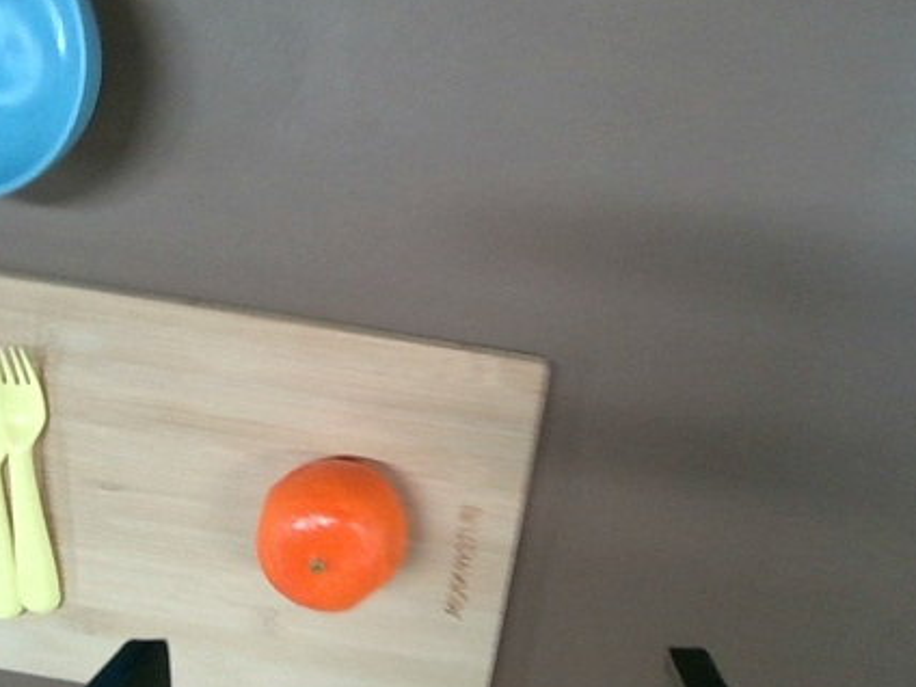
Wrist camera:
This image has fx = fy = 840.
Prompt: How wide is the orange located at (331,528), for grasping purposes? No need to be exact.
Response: 7 centimetres

